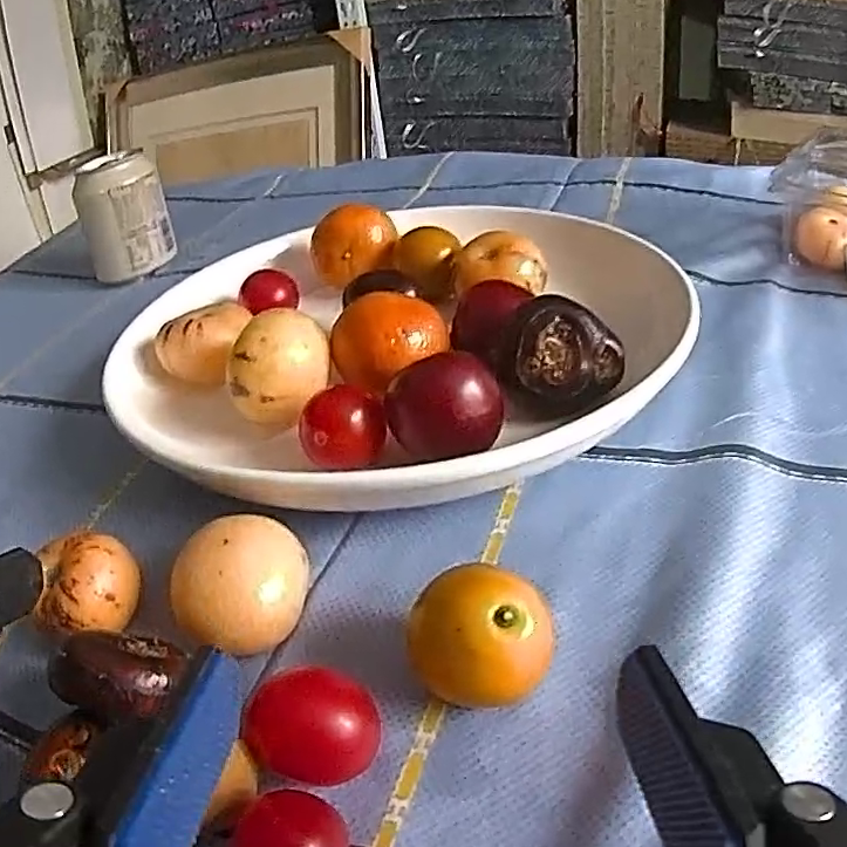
Suppose this photo were printed on window glass so it reads correctly from indoors. Seen from indoors, is the orange-yellow fruit at [482, 635] to the left or right of the dark brown fruit at [116, 667]?
Right
If this photo were flipped top-to-bottom, would the orange-yellow fruit at [482, 635] appear to the right or left of the dark brown fruit at [116, 667]?
Right
